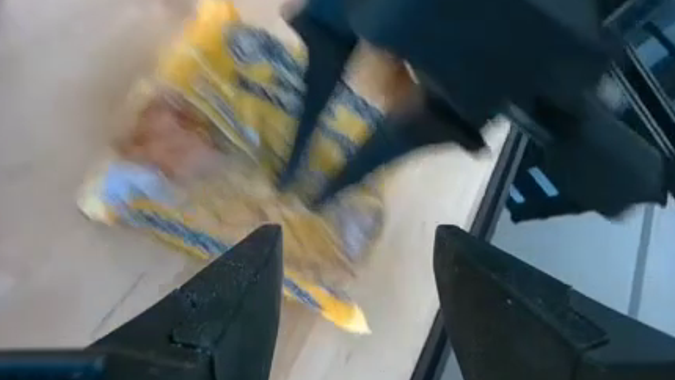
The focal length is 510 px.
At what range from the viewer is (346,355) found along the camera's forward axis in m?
0.27

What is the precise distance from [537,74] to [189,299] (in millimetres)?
89

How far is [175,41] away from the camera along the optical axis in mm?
238

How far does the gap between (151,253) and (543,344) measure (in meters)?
0.18

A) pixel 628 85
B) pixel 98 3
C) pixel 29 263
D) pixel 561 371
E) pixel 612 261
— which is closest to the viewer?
pixel 561 371

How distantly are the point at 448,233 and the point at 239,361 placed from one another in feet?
0.16

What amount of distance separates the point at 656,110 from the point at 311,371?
1.512 ft

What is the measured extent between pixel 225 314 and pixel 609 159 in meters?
0.15

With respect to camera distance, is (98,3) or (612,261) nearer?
(98,3)

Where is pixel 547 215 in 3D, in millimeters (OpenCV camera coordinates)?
(256, 31, 639)

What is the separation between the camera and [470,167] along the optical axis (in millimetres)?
353

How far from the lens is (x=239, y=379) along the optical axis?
0.234 ft

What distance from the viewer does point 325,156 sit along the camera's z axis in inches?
9.20

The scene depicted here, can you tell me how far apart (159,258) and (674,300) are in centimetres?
274.4

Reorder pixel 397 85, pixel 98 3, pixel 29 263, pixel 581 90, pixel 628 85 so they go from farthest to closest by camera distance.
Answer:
pixel 628 85 > pixel 397 85 > pixel 98 3 > pixel 29 263 > pixel 581 90

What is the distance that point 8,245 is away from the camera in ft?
0.60

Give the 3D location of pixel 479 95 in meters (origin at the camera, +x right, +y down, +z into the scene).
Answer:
(0.034, -0.023, 0.121)

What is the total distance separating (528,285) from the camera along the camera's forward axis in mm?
78

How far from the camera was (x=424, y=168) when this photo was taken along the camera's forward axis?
1.068 feet

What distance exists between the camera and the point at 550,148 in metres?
0.17

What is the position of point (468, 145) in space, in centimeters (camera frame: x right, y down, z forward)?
(4.6, -1.6, 18.1)

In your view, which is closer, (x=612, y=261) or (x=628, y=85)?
(x=628, y=85)

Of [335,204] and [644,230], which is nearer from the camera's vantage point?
[335,204]
